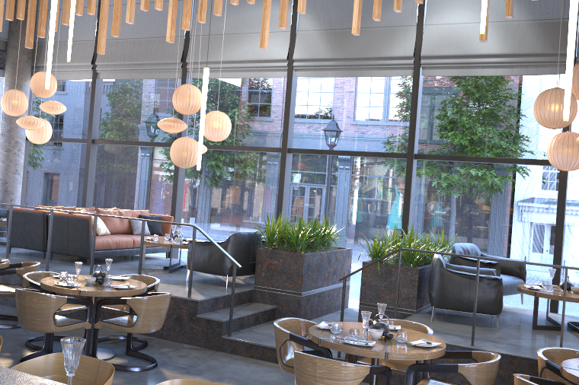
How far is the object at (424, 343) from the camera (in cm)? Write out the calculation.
Edges: (408, 342), (441, 342)
True size ≈ 25.9 cm
Size in the image = 441 - 408 = 33 px
Focal length ≈ 680 px
Depth = focal length * true size / size in the image = 680 * 25.9 / 33 = 533.7 cm
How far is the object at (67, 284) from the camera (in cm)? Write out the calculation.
Edges: (52, 283), (79, 286)
True size ≈ 27.3 cm
Size in the image = sqrt((79 - 52)^2 + (286 - 283)^2) = 27 px
Depth = focal length * true size / size in the image = 680 * 27.3 / 27 = 687.6 cm
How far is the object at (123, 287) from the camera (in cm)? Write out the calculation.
Edges: (112, 287), (136, 286)
True size ≈ 25.0 cm
Size in the image = sqrt((136 - 112)^2 + (287 - 286)^2) = 24 px
Depth = focal length * true size / size in the image = 680 * 25.0 / 24 = 708.3 cm
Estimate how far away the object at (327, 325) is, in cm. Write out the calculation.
Edges: (315, 324), (342, 326)
True size ≈ 22.6 cm
Size in the image = sqrt((342 - 315)^2 + (326 - 324)^2) = 27 px
Depth = focal length * true size / size in the image = 680 * 22.6 / 27 = 569.2 cm
